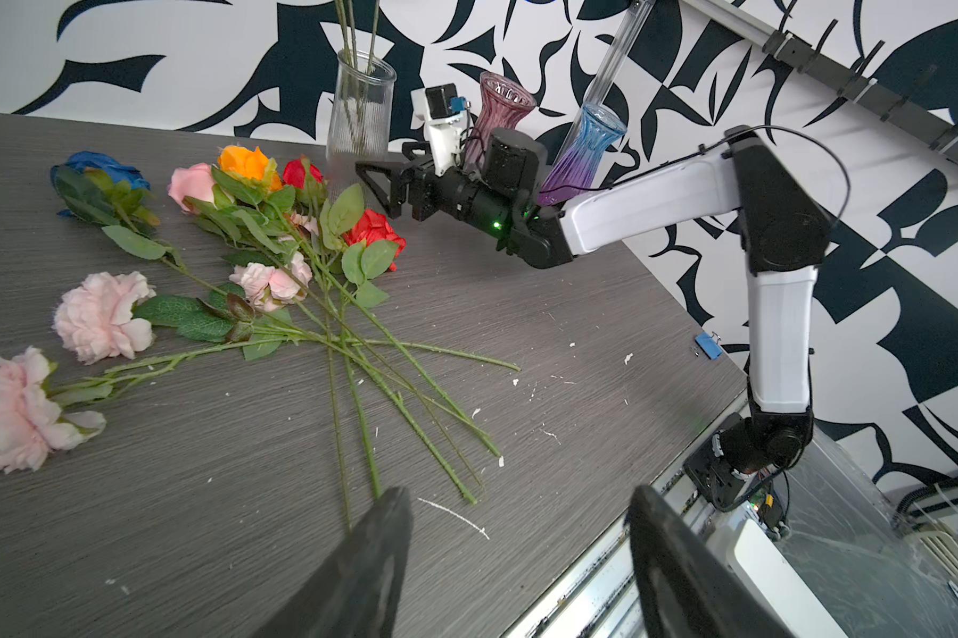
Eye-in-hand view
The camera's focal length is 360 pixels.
If pixel rows were numbered from the bottom of the photo upward, which of the red bloom located at (x=373, y=229) or the frilly pink bloom located at (x=100, y=330) would sit on a lower-numbered row? Answer: the frilly pink bloom
Cutting a strip off one side of this photo to lose the frilly pink bloom located at (x=100, y=330) but keep the red bloom located at (x=373, y=229), which side should I cut, left or right? Answer: left
If the image is revealed gradually from the bottom up, which of the frilly pink bloom located at (x=100, y=330) or the red bloom located at (x=373, y=229) appears last? Answer: the red bloom
From the camera's view, to catch the red bloom located at (x=373, y=229) before it topples sideways into the frilly pink bloom located at (x=100, y=330), put the support on its right or left side? Answer: left
If the two were slid sideways, each keeping its distance from the camera, until they overlapped in the picture, which of the frilly pink bloom located at (x=100, y=330) or the red bloom located at (x=373, y=229) would be partly hidden? Answer: the red bloom
